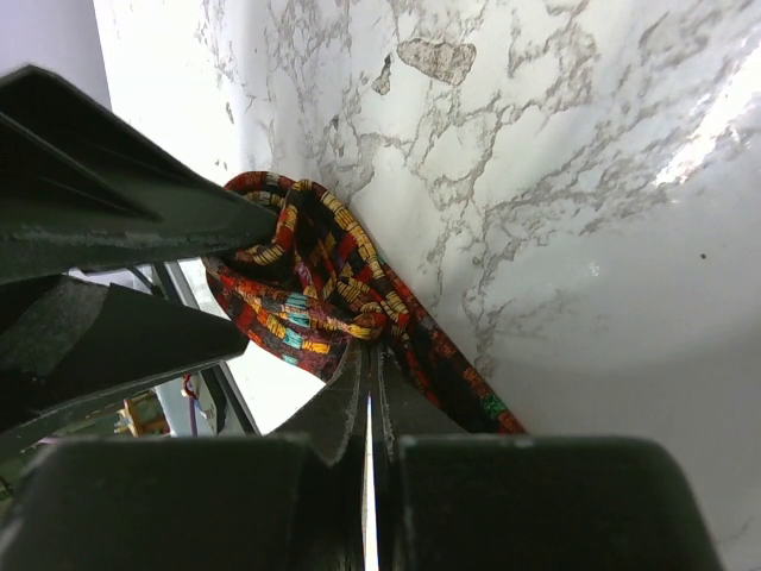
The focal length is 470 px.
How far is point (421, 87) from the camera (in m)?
0.115
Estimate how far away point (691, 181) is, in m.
0.072
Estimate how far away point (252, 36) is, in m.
0.184
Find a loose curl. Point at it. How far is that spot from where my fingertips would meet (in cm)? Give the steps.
Where the fingertips would meet: pixel (372, 351), depth ~ 14.9 cm
Loose curl: pixel (303, 297), depth ~ 14.2 cm
Forward = object depth - fingertip depth = 14.2 - 14.9 = -0.7 cm
Right of the fingertips ~ -2.1 cm
Down from the fingertips ~ -1.7 cm
Straight-line distance = sqrt(forward**2 + right**2 + down**2) = sqrt((-0.7)**2 + (-2.1)**2 + (-1.7)**2) = 2.8 cm
